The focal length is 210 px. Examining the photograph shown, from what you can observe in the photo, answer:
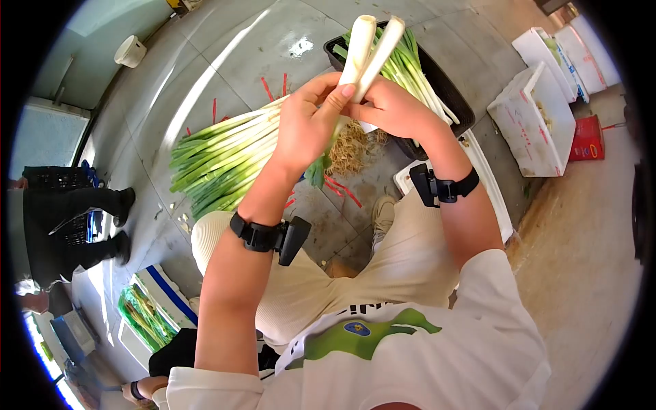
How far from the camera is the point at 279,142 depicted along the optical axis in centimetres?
24.1

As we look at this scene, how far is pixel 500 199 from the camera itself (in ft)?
2.526

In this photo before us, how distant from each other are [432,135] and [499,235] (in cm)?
20.1

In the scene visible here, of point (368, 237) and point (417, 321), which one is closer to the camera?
point (417, 321)

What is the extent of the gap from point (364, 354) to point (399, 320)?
0.075 meters

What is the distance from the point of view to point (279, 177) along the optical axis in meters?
0.244

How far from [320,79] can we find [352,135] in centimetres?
53.5

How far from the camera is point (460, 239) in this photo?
0.285 meters

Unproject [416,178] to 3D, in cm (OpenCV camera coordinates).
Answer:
(14.5, -5.6, 32.1)

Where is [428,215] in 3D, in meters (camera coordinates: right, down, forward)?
(0.201, 0.006, 0.388)

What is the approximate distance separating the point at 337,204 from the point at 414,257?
438mm

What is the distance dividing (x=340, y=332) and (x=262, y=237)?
0.196 metres

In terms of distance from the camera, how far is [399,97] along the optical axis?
22.7cm

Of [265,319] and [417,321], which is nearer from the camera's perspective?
[417,321]

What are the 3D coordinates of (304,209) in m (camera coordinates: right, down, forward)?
(-0.091, -0.014, 0.799)

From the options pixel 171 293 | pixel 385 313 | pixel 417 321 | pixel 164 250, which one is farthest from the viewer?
pixel 164 250

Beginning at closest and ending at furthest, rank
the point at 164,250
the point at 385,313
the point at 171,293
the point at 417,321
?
the point at 417,321 → the point at 385,313 → the point at 171,293 → the point at 164,250

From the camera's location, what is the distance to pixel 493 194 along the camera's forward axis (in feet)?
2.537

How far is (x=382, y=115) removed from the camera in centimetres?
24.1

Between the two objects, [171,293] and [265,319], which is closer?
[265,319]

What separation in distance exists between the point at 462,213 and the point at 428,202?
7.6 centimetres

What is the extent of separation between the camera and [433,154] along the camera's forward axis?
260 millimetres

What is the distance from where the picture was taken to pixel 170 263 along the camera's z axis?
2.618ft
